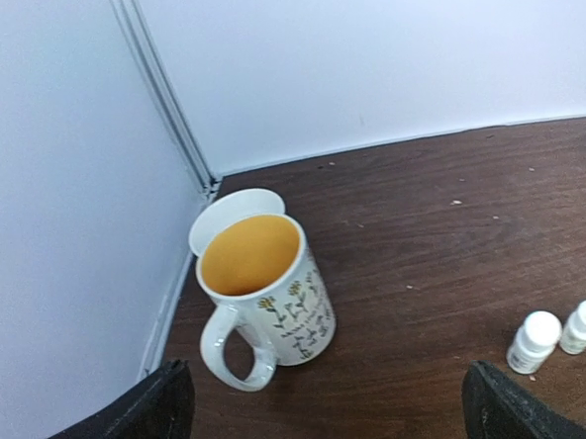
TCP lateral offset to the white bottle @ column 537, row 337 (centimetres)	15.1 to the right
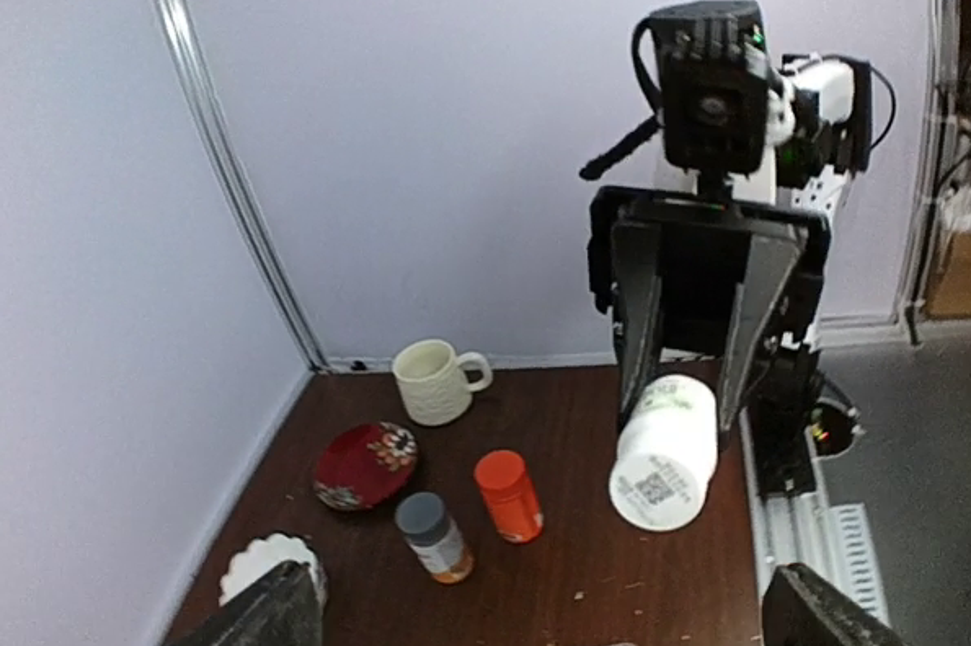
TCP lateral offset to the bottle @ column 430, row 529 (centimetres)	10.7 to the left
